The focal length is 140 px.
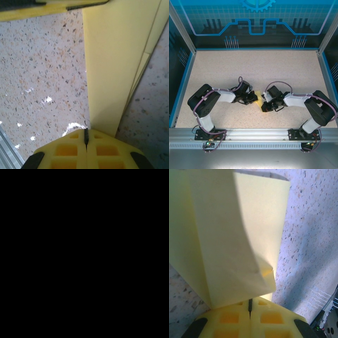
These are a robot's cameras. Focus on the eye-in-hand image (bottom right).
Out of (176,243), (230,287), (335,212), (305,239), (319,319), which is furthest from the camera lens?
(319,319)

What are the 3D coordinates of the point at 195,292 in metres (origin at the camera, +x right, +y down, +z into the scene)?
(-0.026, 0.017, 0.060)

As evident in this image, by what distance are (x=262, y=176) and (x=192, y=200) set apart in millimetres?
38

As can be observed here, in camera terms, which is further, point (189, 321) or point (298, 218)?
point (298, 218)

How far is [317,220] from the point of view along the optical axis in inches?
5.53

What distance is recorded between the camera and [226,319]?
70 millimetres

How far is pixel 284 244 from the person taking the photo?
106 millimetres

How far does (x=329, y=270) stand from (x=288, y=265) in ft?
0.71

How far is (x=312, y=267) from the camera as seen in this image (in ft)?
0.61

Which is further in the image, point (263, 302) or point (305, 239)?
point (305, 239)

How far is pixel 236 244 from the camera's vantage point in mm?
65

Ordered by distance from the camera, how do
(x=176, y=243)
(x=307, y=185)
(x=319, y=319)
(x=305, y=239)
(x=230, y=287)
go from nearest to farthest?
(x=176, y=243)
(x=230, y=287)
(x=307, y=185)
(x=305, y=239)
(x=319, y=319)

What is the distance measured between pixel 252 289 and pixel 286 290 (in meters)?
0.07

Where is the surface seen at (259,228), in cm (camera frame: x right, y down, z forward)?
(0.3, -1.3, 7.4)

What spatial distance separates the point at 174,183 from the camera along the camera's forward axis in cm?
4.0

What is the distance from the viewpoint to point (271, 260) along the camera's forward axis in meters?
0.10

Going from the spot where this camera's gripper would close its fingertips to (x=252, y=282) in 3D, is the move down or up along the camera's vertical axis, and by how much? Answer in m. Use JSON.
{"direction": "up", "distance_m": 0.018}

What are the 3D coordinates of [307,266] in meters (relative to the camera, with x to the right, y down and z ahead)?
(0.066, 0.016, 0.169)

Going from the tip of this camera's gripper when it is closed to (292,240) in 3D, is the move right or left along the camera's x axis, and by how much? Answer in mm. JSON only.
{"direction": "right", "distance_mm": 34}

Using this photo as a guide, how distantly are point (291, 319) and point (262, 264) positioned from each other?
0.04 m

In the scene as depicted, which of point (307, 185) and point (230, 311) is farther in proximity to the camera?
point (307, 185)

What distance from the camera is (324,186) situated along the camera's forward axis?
0.12m

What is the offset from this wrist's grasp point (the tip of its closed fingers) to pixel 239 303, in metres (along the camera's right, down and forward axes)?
(-0.006, -0.005, -0.014)

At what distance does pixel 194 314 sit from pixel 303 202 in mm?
104

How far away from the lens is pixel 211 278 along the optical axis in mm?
62

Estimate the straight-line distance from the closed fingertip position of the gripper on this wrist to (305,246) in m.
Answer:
0.08
